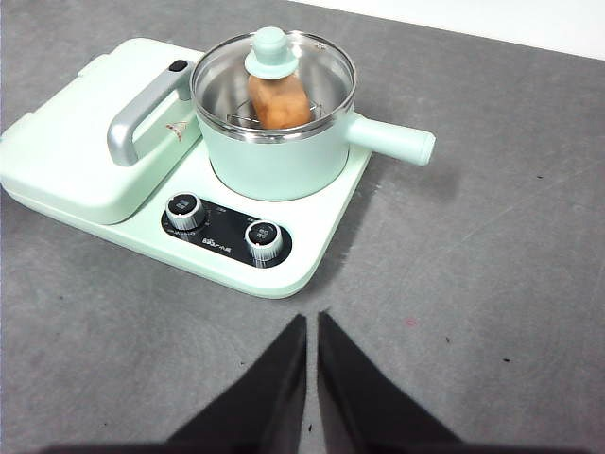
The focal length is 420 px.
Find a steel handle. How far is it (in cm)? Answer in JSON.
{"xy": [122, 131], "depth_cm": 39.4}
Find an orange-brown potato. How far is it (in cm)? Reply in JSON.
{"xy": [279, 105], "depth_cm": 39.8}
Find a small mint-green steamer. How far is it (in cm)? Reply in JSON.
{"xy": [275, 156], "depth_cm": 37.9}
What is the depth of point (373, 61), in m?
0.66
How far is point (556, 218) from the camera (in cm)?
48.0
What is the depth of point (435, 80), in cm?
63.2
